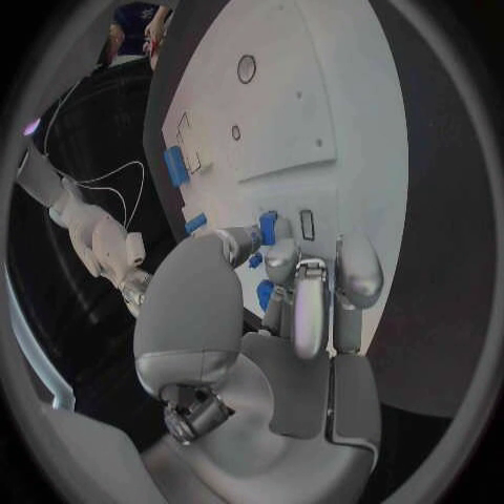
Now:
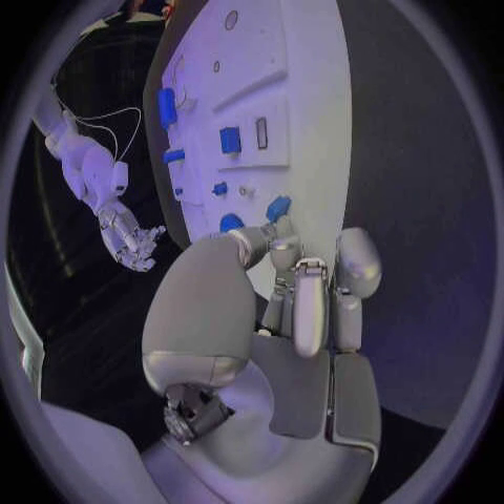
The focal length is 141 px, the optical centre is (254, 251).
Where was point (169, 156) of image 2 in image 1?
[191, 226]
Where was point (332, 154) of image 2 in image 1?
[380, 249]
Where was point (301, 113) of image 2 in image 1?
[352, 207]
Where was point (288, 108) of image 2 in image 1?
[336, 200]
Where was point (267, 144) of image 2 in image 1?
[314, 236]
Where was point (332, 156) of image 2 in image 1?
[380, 251]
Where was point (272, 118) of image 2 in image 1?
[320, 211]
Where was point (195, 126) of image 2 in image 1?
[216, 193]
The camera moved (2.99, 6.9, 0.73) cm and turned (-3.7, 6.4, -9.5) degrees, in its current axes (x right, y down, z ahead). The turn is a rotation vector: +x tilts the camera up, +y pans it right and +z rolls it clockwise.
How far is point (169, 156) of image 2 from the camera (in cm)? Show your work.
Match in image 1: (191, 226)
Lens distortion: too large to triangulate
Depth: about 20.0 cm
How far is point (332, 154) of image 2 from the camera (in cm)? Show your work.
Match in image 1: (380, 249)
Lens distortion: too large to triangulate
Depth: about 9.1 cm
